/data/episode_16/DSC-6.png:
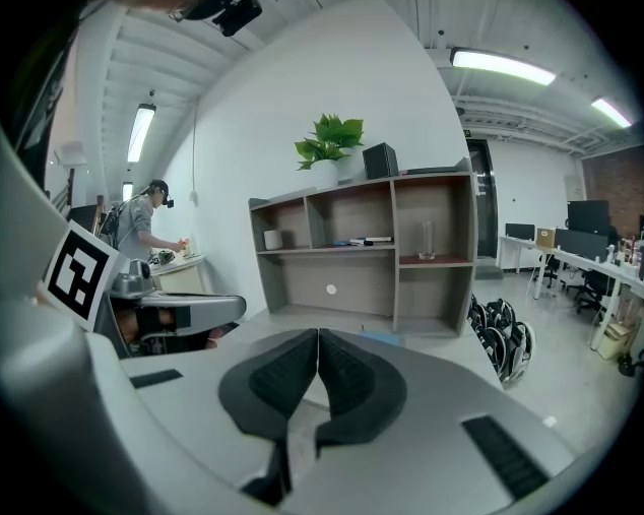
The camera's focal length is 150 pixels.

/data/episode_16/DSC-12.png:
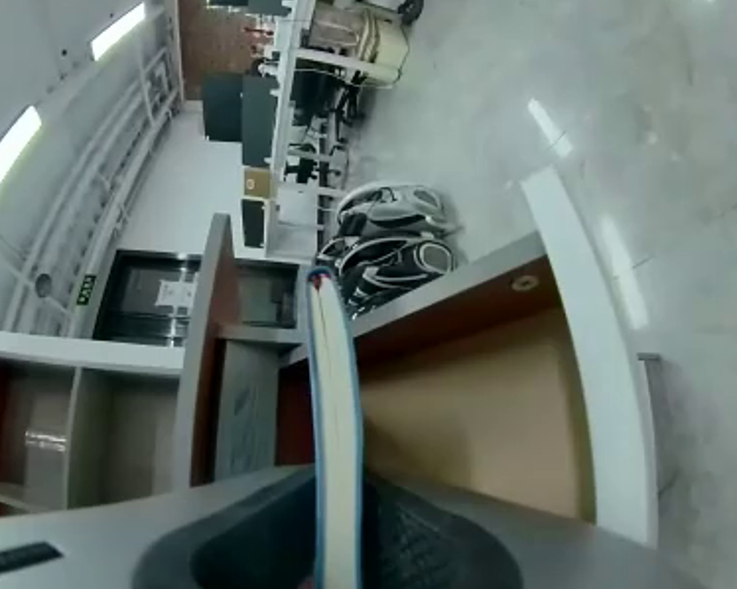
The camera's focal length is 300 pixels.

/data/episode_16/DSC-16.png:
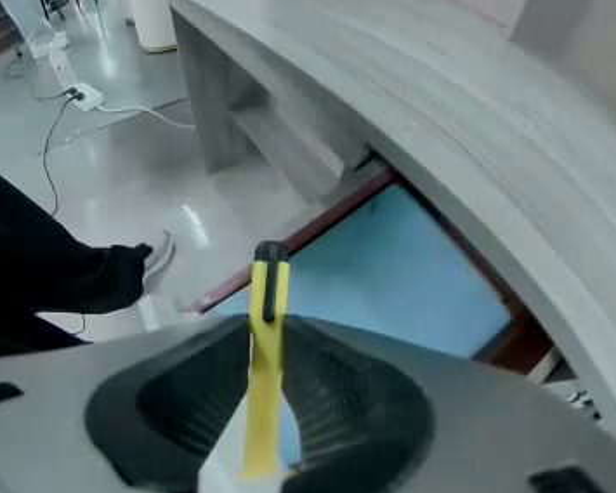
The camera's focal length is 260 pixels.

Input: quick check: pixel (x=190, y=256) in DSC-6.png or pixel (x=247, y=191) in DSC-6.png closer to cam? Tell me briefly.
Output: Pixel (x=247, y=191) in DSC-6.png, it seems.
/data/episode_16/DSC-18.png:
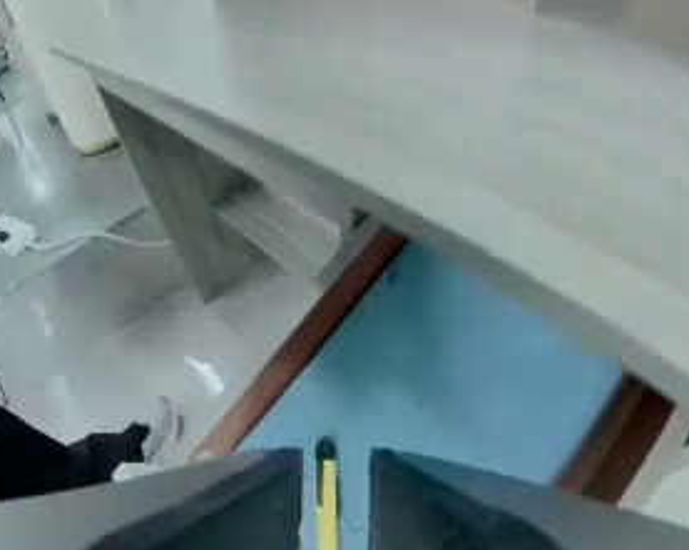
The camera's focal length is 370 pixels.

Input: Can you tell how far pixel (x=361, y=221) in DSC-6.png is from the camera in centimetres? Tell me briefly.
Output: Looks like 61 cm.
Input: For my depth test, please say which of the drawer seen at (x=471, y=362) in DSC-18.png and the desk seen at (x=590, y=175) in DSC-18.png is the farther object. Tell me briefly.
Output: It would be the drawer.
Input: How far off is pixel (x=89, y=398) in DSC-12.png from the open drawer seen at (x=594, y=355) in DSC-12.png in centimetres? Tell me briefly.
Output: Roughly 64 cm.
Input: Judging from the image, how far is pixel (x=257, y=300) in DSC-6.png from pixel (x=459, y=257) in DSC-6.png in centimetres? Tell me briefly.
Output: Approximately 115 cm.
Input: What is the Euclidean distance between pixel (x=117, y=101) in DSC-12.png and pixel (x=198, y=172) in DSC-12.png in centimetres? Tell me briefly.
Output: Around 148 cm.
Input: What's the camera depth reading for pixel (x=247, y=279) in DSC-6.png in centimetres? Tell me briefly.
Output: I'd say 102 cm.
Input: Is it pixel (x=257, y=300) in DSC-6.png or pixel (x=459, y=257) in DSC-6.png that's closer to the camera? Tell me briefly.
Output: Pixel (x=459, y=257) in DSC-6.png is closer.
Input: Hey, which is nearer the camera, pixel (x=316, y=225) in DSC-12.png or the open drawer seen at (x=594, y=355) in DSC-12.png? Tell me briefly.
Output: The open drawer seen at (x=594, y=355) in DSC-12.png is nearer the lens.
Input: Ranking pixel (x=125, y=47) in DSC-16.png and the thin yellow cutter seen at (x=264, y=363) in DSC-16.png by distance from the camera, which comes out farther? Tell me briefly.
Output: My answer is pixel (x=125, y=47) in DSC-16.png.
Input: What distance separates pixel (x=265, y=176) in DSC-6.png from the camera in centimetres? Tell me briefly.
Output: Around 76 cm.
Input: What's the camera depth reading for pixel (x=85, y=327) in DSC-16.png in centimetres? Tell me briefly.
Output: Roughly 64 cm from the viewpoint.
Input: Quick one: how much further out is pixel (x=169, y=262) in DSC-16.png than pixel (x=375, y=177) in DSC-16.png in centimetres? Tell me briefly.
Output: Around 55 cm deeper.
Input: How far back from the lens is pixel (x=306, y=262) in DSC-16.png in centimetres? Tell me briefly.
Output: Around 22 cm.
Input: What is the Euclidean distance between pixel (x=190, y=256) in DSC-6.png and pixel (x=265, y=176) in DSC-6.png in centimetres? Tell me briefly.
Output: Around 110 cm, point to point.
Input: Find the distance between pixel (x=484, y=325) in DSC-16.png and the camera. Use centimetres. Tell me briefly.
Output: Looks like 20 cm.
